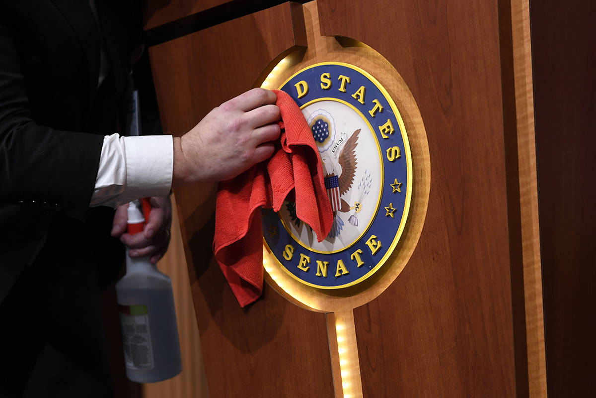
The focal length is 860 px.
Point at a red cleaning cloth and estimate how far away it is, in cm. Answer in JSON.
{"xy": [268, 194], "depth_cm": 99.4}
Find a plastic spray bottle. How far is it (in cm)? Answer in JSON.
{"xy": [148, 313], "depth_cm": 118.2}
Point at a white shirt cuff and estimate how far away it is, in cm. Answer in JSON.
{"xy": [133, 169], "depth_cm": 95.4}
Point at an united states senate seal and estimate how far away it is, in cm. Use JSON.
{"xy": [348, 178], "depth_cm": 98.6}
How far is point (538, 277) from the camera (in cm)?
88.8
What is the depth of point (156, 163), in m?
0.954
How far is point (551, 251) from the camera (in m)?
0.895
